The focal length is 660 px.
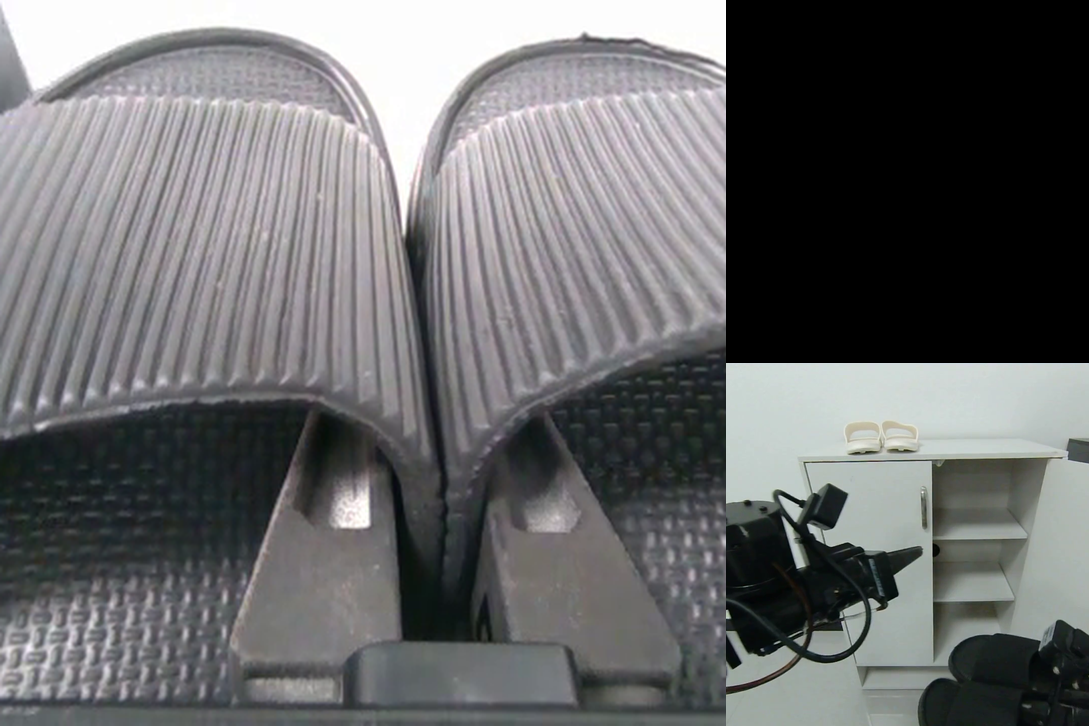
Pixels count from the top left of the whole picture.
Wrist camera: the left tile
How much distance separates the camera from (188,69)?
0.13 metres

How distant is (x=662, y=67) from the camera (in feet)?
0.45

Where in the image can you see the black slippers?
(195, 222)

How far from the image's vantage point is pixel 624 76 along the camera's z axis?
136 mm

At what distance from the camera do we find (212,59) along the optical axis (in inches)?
5.37
